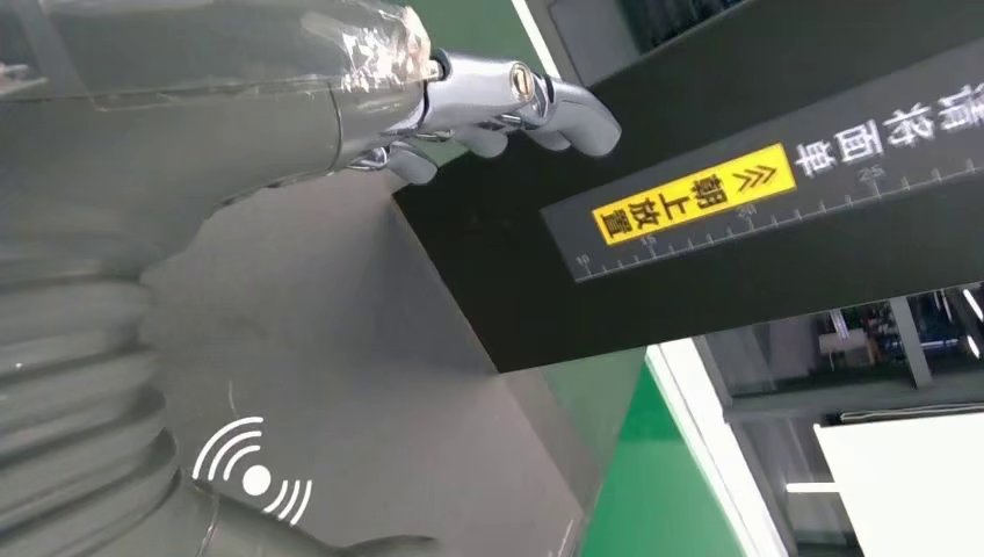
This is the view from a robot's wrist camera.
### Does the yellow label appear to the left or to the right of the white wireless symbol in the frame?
right

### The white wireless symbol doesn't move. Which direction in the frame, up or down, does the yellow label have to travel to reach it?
down

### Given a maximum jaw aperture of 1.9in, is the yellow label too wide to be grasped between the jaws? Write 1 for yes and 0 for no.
0

